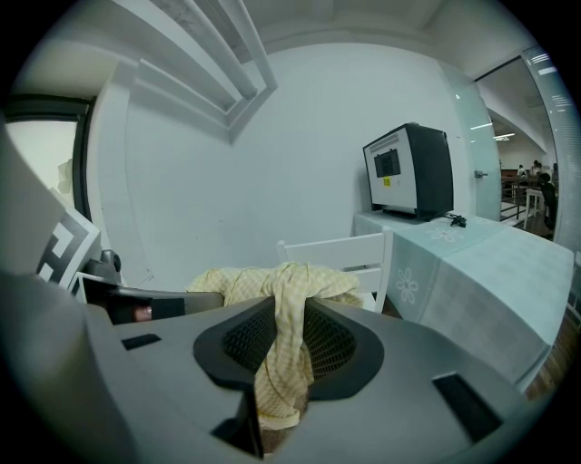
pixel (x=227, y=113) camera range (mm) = 991
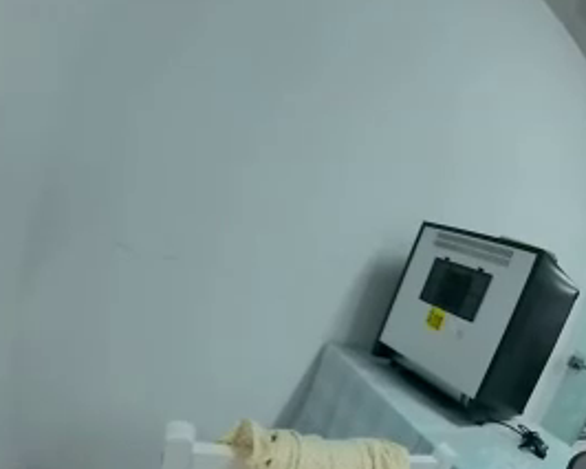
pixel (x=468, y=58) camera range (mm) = 1157
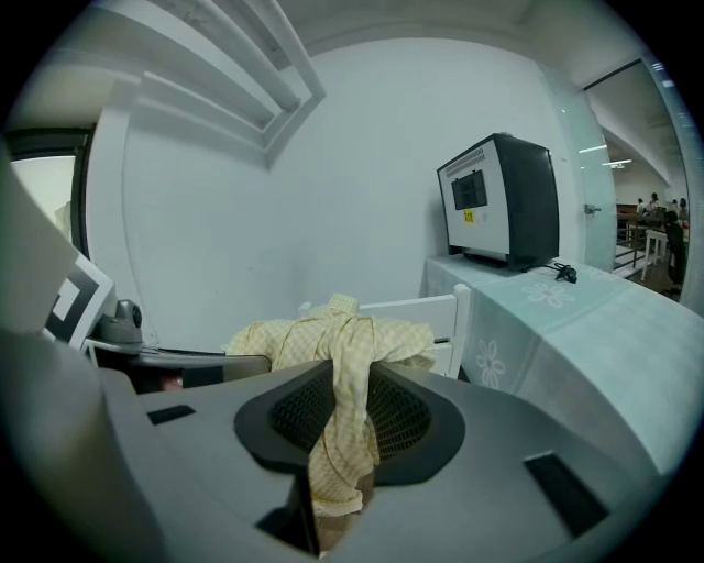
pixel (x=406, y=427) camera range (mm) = 65
